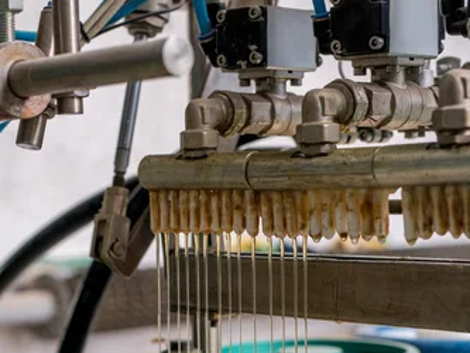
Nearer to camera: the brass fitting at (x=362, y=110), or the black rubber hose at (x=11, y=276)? The brass fitting is nearer.
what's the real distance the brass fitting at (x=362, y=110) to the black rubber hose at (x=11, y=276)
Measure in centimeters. That's roughly 51.8 cm.
